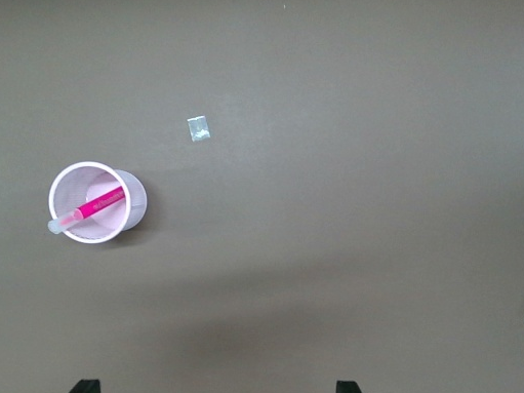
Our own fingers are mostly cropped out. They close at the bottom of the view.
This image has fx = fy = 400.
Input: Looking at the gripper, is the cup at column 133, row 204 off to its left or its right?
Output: left
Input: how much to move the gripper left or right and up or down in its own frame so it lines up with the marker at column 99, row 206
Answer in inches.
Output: left: 6 in, then up: 3 in
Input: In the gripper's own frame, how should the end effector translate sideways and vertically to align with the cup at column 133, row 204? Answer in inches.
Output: left: 5 in, then up: 3 in
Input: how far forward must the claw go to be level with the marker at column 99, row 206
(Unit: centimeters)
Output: 31 cm
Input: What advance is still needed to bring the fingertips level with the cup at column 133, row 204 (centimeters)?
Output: 31 cm
